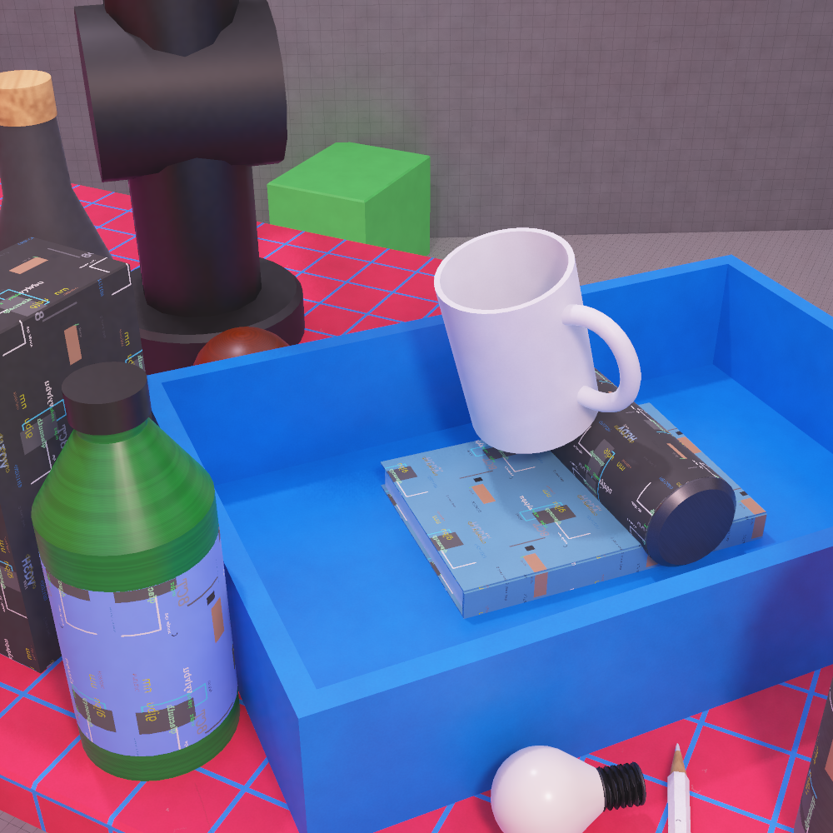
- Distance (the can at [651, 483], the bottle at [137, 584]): 264 millimeters
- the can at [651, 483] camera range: 572 millimeters
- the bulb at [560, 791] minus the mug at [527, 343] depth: -129 millimeters
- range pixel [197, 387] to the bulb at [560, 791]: 294 millimeters
